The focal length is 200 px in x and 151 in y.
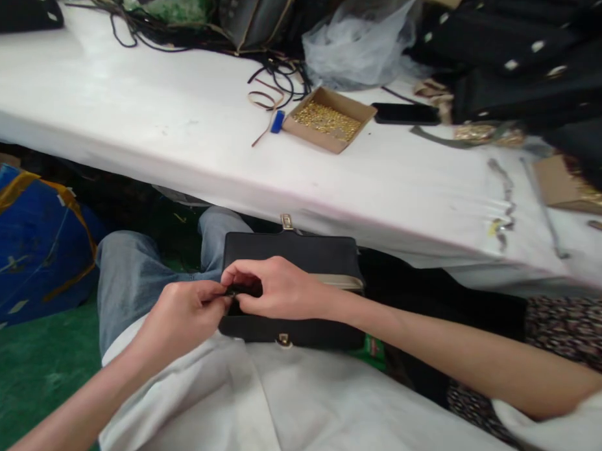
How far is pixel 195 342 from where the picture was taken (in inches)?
7.70

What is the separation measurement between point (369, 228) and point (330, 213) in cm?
9.1

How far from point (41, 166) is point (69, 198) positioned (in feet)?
2.118

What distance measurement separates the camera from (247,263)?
27.4cm

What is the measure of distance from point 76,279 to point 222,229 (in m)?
0.710

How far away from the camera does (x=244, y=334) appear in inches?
11.68

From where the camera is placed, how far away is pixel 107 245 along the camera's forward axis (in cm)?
36.4

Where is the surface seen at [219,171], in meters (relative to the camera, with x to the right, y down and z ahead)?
(-0.155, -0.142, 0.366)

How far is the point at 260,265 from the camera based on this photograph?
0.267m

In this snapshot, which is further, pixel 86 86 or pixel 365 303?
pixel 86 86

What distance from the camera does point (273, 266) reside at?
26.2 centimetres

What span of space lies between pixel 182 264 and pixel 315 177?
0.865 meters

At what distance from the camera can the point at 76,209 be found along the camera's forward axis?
44.3 centimetres

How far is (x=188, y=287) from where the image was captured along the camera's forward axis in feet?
0.712

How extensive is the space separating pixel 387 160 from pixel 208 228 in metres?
0.442

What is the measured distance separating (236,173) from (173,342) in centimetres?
35.4

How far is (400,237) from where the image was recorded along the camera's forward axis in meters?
0.507

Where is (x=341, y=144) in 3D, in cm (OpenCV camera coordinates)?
(7.3, -20.9, 44.2)

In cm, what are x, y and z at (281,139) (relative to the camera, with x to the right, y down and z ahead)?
(-4.1, -24.2, 43.5)
